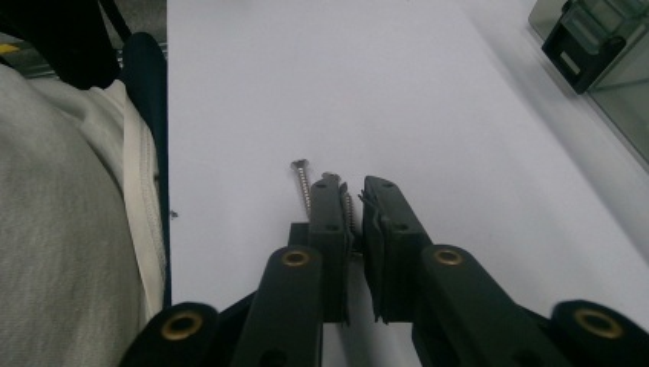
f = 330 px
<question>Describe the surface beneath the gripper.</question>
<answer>It is a plain, smooth white surface, like a tabletop.</answer>
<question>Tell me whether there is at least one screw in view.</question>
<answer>Yes, there is at least one metal screw near the gripper's jaws.</answer>
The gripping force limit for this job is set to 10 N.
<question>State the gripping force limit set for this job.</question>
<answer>The gripping force limit is 10 N.</answer>
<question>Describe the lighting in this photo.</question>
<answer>The lighting is rather dim and soft, giving the white surface a greyish tint.</answer>
<question>How far away does the box at pixel column 582, row 46 sit from the point where this was shot, in metres?</question>
<answer>About 0.121 m.</answer>
